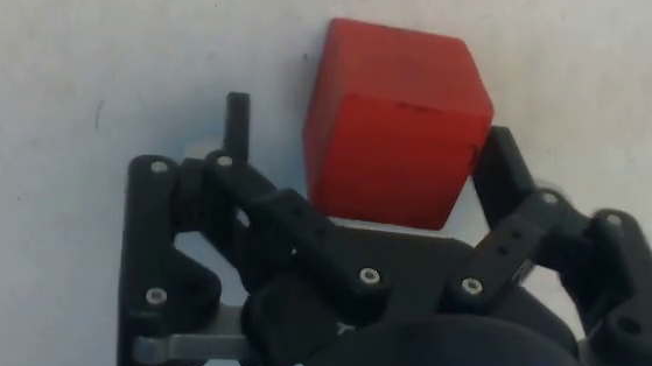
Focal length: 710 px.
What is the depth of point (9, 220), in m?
0.306
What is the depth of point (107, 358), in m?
0.370
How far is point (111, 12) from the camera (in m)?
0.244
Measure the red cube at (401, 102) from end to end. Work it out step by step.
Actual size ≈ 6.6 cm
Edge pixels: (381, 222), (414, 31)
Size in pixels = √((414 - 381)² + (222 - 31)²) = 194 px
